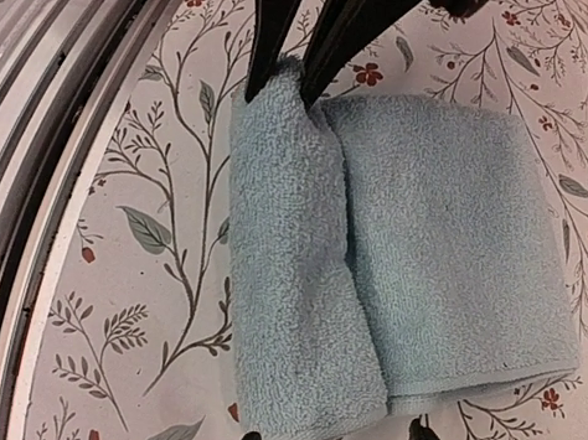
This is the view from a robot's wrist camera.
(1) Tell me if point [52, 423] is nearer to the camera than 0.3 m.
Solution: Yes
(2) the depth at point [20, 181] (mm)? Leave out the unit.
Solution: 206
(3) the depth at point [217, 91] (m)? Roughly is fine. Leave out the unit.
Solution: 0.23
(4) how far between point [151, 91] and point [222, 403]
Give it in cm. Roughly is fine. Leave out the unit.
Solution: 17
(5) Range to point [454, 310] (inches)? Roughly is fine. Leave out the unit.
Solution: 7
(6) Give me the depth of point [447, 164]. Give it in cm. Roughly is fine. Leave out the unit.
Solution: 21
